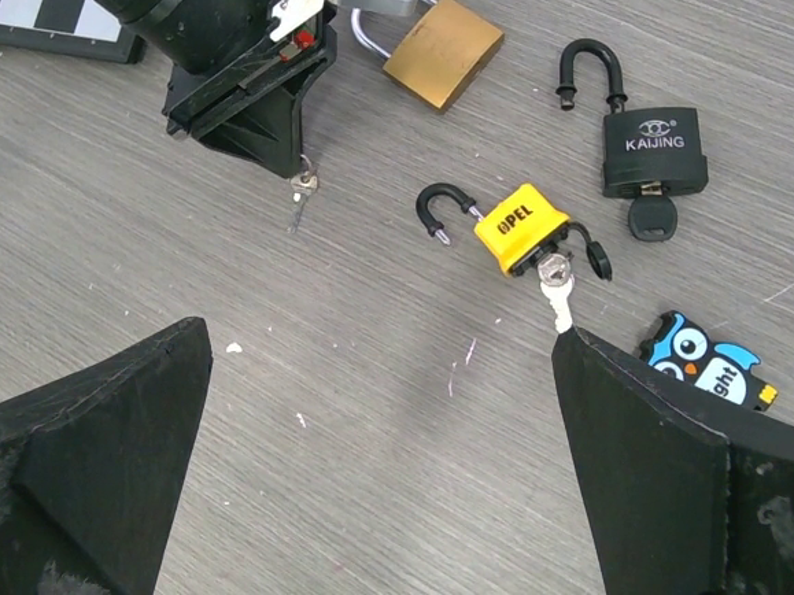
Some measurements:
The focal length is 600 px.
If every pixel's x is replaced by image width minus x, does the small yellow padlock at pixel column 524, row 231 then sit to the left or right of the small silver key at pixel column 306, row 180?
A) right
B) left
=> B
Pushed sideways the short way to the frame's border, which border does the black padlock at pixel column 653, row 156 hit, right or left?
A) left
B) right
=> B
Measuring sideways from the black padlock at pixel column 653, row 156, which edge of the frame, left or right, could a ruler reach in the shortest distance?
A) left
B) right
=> B
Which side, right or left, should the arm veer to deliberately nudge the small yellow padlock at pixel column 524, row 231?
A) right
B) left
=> A
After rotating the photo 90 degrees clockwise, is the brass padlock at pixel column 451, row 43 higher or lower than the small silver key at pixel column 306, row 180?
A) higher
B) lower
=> B
